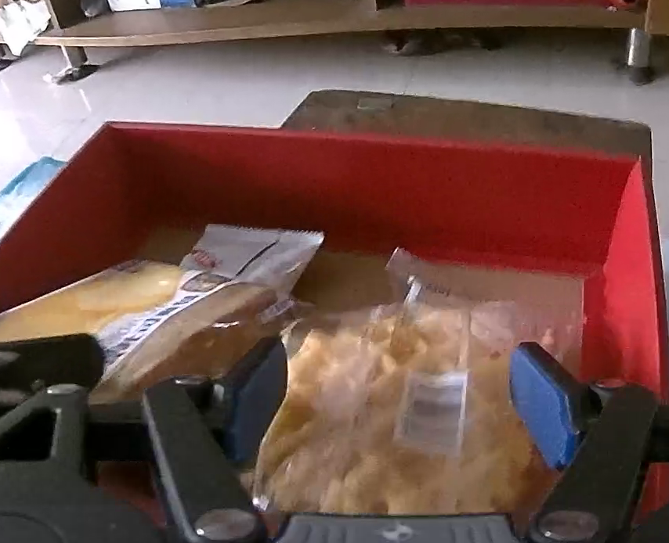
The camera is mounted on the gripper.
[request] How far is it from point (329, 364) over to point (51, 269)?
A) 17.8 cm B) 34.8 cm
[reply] A) 17.8 cm
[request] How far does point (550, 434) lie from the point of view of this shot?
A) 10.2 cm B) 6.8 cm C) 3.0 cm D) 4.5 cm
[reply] A) 10.2 cm
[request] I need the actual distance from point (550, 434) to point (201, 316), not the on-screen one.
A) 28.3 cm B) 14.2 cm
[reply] B) 14.2 cm
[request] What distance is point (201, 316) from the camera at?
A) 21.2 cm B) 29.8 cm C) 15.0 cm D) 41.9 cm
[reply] A) 21.2 cm
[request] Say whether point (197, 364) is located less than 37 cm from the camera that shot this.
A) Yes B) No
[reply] A) Yes
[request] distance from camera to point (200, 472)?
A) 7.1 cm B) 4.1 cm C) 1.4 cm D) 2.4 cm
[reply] A) 7.1 cm
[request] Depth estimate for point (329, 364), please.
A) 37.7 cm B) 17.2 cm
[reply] B) 17.2 cm
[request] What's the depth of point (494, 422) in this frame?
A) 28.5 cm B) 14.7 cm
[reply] B) 14.7 cm
